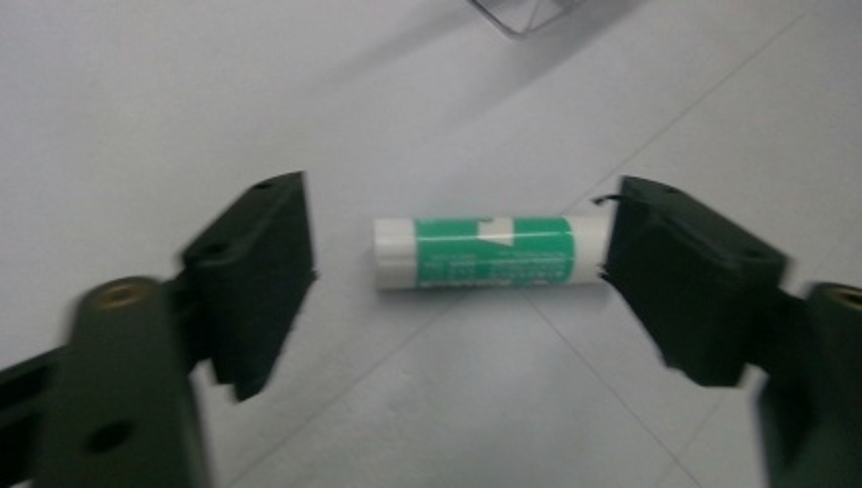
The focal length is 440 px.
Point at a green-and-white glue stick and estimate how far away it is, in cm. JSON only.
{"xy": [505, 251], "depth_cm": 15.0}
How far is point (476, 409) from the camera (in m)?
0.148
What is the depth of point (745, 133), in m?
0.219
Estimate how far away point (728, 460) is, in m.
0.151
